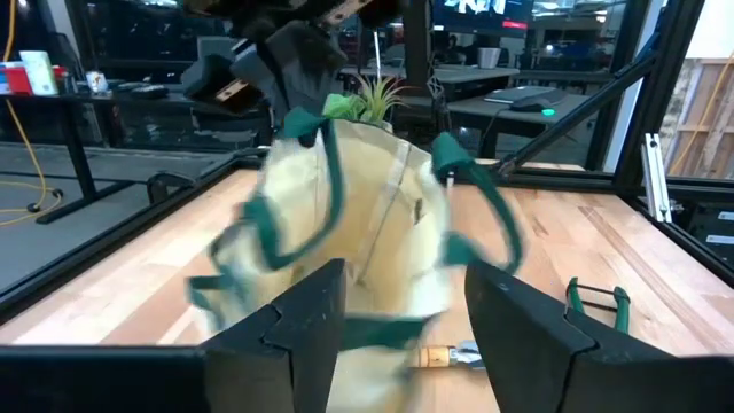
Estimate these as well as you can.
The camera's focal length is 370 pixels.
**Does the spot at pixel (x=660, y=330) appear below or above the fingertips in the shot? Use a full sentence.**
The spot at pixel (x=660, y=330) appears below the fingertips in the shot.

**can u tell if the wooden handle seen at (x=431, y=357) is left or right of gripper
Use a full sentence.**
Horizontally, the wooden handle seen at (x=431, y=357) is offset from the gripper to the right.

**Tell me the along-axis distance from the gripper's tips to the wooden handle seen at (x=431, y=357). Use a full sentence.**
Projected onto the approach axis, the distance from the fingertips to the wooden handle seen at (x=431, y=357) comes to 6.1 inches.

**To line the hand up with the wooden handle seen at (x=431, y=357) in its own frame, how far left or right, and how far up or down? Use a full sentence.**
To line the gripper up with the wooden handle seen at (x=431, y=357) in its own frame, it should move 1.6 inches to the right and 6.6 inches down.

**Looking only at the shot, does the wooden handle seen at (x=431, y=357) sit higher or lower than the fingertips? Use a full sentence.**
The wooden handle seen at (x=431, y=357) is lower in the shot.

